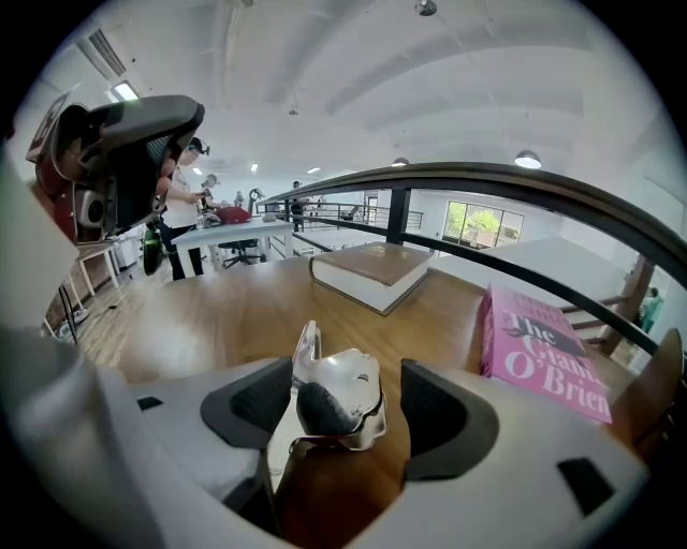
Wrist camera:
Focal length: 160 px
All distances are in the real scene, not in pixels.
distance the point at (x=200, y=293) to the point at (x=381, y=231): 598 millimeters.
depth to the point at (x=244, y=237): 924 millimeters.
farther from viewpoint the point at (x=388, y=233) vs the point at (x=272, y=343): The point at (x=388, y=233).
